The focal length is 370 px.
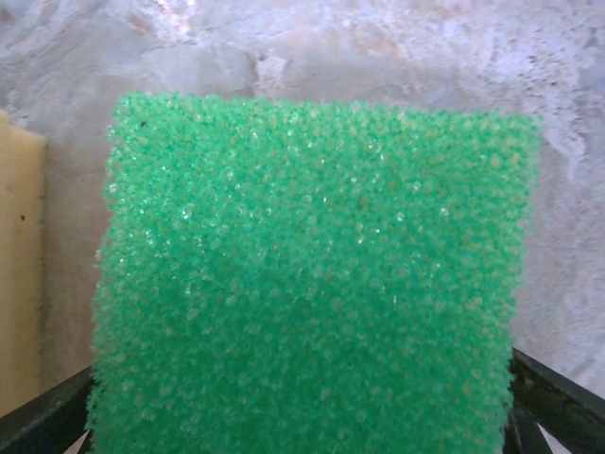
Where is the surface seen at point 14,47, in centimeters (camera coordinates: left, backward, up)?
(8.3, -10.4, 5.1)

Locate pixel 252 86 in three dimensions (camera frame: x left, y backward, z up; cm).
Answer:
(1.4, -10.0, 3.8)

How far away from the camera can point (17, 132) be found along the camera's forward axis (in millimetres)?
98

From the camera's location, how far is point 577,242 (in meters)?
0.094

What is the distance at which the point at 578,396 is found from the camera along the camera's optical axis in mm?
66

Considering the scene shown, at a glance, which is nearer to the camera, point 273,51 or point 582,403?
point 582,403

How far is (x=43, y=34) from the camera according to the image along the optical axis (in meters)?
0.104

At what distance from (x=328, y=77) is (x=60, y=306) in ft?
0.326

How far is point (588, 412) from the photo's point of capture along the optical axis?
62mm

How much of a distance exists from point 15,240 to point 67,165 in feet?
0.079

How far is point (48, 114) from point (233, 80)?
0.054 m

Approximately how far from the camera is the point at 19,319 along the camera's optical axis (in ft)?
0.324

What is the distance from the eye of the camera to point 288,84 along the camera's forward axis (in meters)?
0.099

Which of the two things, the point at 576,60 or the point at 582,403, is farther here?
the point at 576,60

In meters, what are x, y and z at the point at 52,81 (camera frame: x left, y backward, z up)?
(0.072, -0.104, 0.041)

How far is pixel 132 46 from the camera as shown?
0.102 m

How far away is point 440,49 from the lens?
0.096m

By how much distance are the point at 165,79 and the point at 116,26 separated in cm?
2.1

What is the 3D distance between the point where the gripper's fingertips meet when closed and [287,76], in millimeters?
76

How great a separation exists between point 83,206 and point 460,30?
11.3 cm

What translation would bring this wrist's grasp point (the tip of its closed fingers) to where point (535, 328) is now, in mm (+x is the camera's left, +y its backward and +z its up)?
(-58, -1, 8)

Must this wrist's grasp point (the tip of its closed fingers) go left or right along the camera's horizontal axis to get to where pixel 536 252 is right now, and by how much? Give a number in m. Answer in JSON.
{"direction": "right", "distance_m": 0.058}

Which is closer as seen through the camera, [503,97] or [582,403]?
[582,403]

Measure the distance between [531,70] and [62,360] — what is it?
0.151 meters
